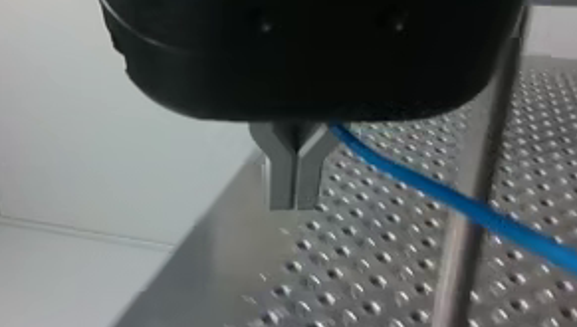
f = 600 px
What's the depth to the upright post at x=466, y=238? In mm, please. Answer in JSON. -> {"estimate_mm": 201}
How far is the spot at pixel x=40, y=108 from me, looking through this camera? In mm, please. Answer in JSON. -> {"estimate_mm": 1377}
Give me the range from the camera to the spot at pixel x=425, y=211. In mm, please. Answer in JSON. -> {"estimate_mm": 341}
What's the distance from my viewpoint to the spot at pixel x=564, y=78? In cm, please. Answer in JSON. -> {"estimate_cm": 56.3}
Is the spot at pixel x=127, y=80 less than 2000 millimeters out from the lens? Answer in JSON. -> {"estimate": true}
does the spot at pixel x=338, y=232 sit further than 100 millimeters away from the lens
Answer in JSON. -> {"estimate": true}
